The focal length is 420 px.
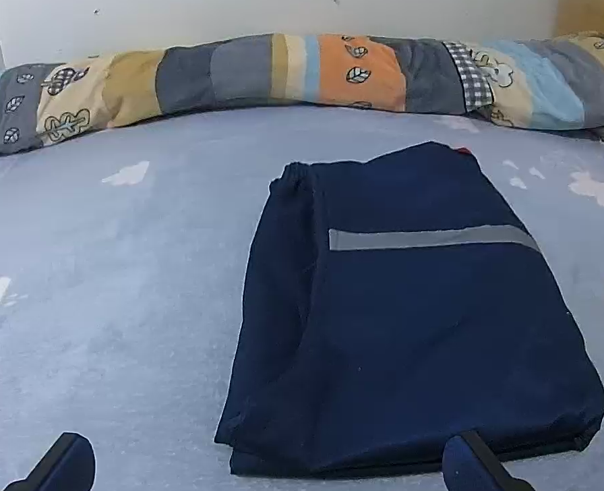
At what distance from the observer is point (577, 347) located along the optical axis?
244mm

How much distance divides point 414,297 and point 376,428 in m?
0.102

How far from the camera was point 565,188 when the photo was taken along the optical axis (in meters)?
0.516

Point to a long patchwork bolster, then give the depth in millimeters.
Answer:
(276, 76), 714 millimeters

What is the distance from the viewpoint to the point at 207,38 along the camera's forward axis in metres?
1.114

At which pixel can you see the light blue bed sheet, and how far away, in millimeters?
[53,346], 284 millimeters

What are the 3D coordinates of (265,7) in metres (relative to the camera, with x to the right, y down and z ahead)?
(-0.092, -0.710, 1.084)

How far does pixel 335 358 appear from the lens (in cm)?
25.1

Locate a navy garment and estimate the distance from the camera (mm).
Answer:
[410,312], 272 mm

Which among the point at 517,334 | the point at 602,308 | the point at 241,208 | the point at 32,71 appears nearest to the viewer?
the point at 517,334

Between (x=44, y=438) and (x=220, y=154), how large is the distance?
17.60 inches

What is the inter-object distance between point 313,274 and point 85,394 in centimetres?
18.6

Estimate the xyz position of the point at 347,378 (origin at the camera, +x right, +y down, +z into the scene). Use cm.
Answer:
(2.8, 8.0, 24.2)

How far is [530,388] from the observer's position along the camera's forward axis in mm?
222

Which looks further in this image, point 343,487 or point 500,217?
point 500,217

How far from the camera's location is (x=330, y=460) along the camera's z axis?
7.88 inches

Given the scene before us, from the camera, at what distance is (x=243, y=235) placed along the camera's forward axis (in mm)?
405

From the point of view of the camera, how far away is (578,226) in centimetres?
42.7

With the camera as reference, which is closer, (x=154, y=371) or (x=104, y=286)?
(x=154, y=371)

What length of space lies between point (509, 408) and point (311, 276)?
0.164 meters
